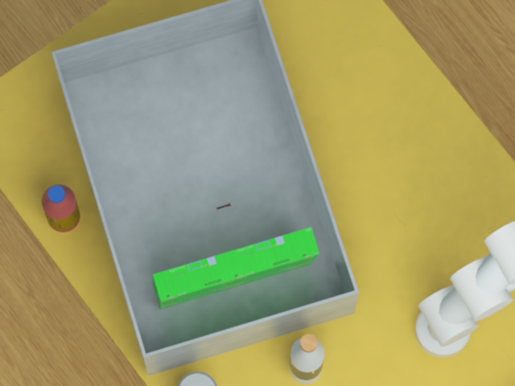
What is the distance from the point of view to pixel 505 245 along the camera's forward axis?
11.691 ft

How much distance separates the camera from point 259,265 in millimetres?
3789

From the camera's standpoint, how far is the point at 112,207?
4.03 meters

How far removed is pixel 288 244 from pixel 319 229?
0.23m

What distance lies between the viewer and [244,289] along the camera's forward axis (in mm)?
3986

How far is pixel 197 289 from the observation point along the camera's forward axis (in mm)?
3779

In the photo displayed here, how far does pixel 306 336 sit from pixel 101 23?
2.640 ft

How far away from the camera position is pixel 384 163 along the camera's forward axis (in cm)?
405.8

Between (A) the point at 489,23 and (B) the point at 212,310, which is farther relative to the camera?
(A) the point at 489,23

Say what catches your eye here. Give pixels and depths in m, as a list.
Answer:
- box [235,268]: 3.787 m

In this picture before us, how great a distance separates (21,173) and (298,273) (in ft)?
1.84

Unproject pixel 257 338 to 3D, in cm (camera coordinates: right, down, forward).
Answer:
(-0.1, 26.8, 392.6)

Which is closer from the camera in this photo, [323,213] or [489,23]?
[323,213]

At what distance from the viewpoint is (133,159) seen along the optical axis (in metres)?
4.05

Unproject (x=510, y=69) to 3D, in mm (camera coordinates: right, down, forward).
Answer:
(595, -291, 5031)

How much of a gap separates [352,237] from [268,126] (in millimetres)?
268

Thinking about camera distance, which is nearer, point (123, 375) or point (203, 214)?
point (203, 214)

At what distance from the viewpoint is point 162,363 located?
3881mm
